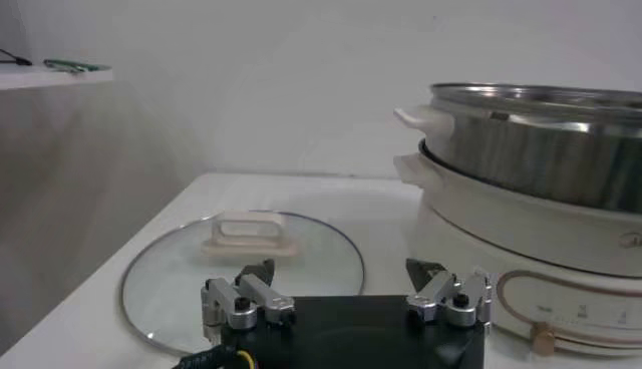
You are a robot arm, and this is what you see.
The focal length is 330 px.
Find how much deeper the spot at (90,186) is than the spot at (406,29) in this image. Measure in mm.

around 138 mm

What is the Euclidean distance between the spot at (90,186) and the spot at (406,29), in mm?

around 765 mm

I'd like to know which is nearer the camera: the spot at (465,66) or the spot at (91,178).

the spot at (465,66)

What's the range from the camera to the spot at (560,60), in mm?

around 627 mm

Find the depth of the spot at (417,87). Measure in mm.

around 654 mm

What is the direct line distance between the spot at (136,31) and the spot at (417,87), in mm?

around 557 mm

